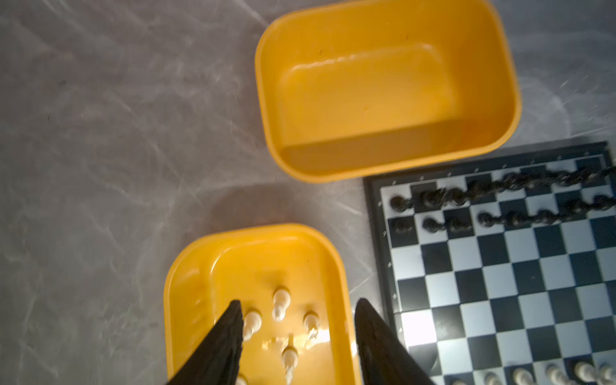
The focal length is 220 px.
Input: Suppose you trimmed away the right half of the picture. Would most of the board near [499, 297] remain?
Output: No
Input: Nudging the board near [499, 297] so it sits nearer the image's vertical centre line means moving it which way, right or left?
Output: Left
